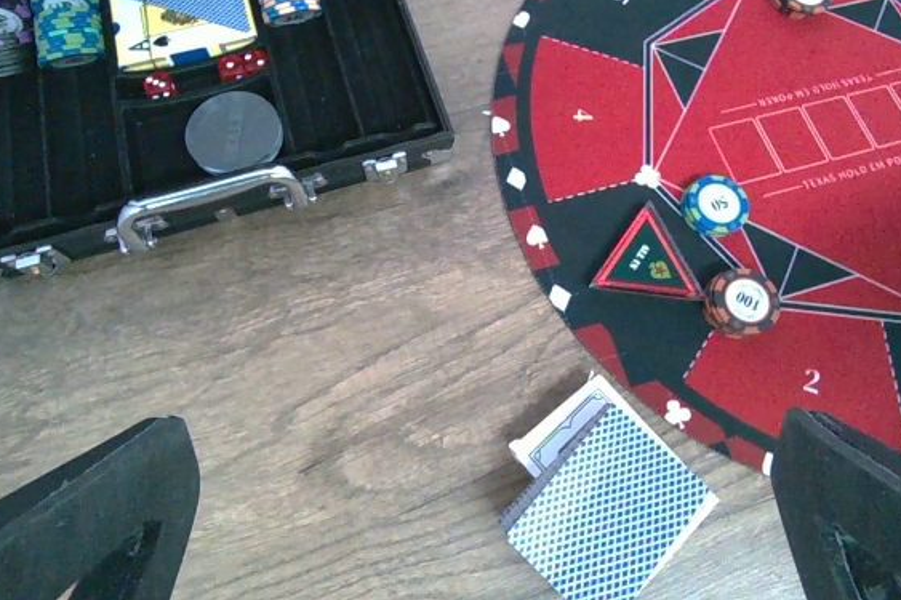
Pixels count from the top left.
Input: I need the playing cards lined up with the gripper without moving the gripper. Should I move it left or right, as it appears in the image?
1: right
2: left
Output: 2
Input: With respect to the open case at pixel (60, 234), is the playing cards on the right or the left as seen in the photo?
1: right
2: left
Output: 1
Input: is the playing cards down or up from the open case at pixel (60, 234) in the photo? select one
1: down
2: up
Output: 1
